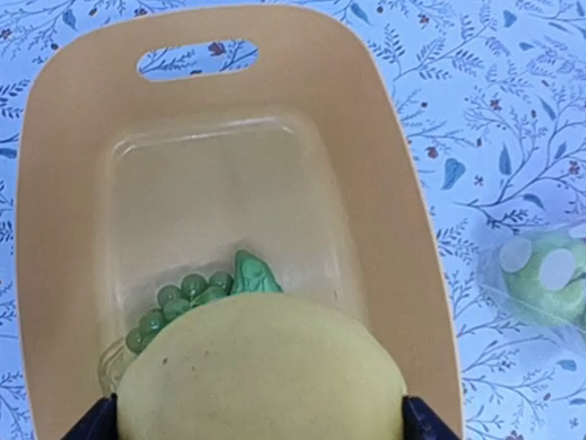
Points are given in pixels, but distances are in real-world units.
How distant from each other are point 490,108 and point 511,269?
0.169 meters

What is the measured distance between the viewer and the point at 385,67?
38.9 centimetres

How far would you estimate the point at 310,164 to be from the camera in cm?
34.8

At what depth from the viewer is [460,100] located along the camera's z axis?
1.283 feet

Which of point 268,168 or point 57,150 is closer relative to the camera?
point 57,150

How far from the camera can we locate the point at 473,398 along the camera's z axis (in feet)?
1.047

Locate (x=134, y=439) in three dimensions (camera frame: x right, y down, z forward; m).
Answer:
(-0.030, 0.043, 0.076)

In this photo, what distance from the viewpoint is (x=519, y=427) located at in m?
0.317

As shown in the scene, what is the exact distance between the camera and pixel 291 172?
1.131 feet

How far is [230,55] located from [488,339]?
0.324m

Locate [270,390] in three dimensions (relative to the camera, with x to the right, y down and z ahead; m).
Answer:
(-0.004, 0.031, 0.076)

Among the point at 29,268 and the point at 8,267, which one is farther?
the point at 8,267

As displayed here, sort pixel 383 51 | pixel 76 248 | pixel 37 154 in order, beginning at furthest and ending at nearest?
pixel 383 51
pixel 76 248
pixel 37 154

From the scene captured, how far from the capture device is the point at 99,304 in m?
0.290

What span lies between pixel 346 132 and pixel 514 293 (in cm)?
17.2

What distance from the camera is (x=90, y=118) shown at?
28.4cm

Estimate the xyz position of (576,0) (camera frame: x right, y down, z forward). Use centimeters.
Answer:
(38.7, -28.4, 47.0)

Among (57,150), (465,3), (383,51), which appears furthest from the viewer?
(465,3)

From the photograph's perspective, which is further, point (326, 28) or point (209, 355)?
point (326, 28)

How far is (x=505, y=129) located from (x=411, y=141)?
0.104m

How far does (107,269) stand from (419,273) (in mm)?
212

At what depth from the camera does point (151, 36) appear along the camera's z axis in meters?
0.253

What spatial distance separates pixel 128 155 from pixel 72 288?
120mm
